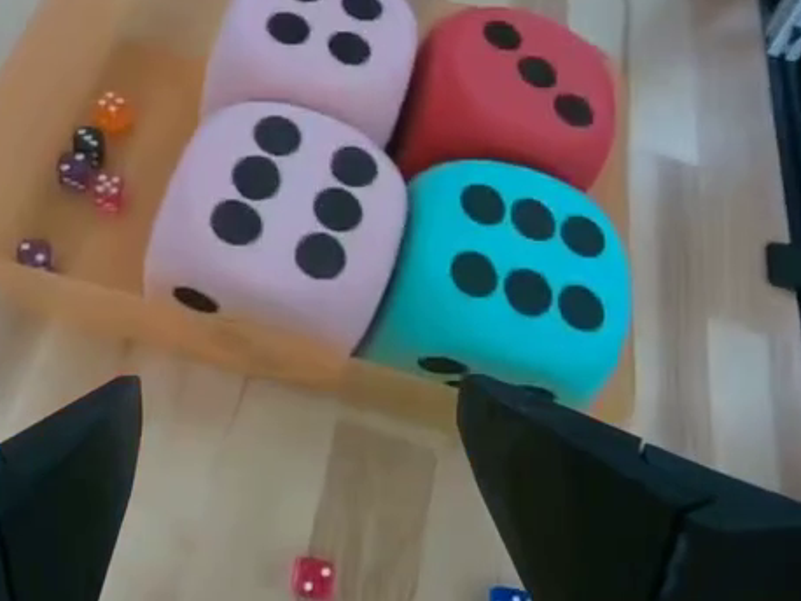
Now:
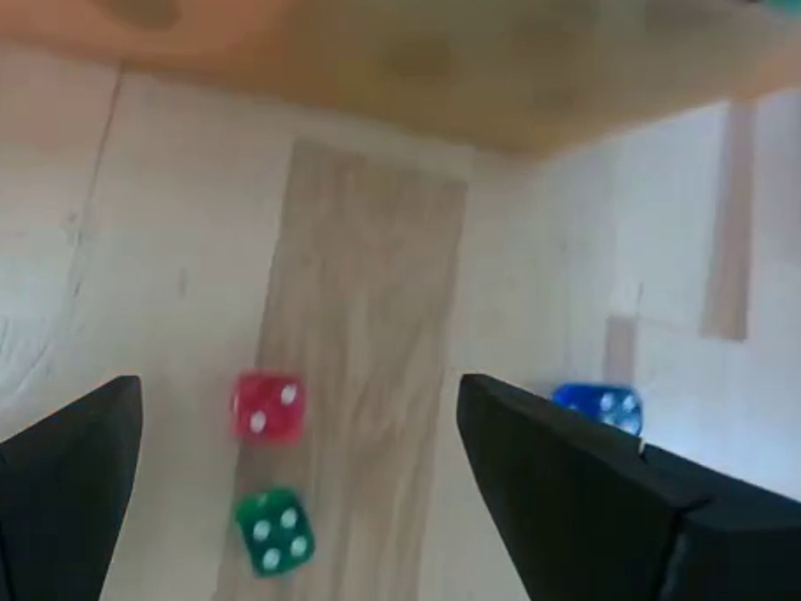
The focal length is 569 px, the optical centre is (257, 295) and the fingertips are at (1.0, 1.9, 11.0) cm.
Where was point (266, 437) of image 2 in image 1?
[312, 597]
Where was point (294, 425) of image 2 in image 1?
[328, 591]
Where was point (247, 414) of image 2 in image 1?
[302, 581]
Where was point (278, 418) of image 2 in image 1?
[320, 586]
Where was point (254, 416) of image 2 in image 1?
[306, 583]
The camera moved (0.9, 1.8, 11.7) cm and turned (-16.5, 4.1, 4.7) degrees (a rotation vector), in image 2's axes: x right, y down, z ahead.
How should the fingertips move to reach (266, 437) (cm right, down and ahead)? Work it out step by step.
In image 1: (312, 597)
Lens distortion: small, but the point shifts too little to triangulate reliably
Depth by eye: about 11.5 cm
Right of the camera = (x - centre x) * depth / focal length = (266 - 257) * 11.5 / 569 = 0.2 cm
Down from the camera = (y - centre y) * depth / focal length = (437 - 295) * 11.5 / 569 = 2.9 cm
From the fingertips = (right, down, depth) - fingertips = (0.2, 2.9, 11.5) - (1.0, 1.9, 11.0) = (-0.8, 1.0, 0.5) cm
Is that point where the fingertips would close? maybe
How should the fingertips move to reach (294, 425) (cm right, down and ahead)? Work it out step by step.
In image 1: (328, 591)
Lens distortion: small, but the point shifts too little to triangulate reliably
Depth by eye: about 11.5 cm
Right of the camera = (x - centre x) * depth / focal length = (294 - 257) * 11.5 / 569 = 0.7 cm
Down from the camera = (y - centre y) * depth / focal length = (425 - 295) * 11.5 / 569 = 2.6 cm
From the fingertips = (right, down, depth) - fingertips = (0.7, 2.6, 11.5) - (1.0, 1.9, 11.0) = (-0.3, 0.7, 0.5) cm
Is that point where the fingertips would close? yes
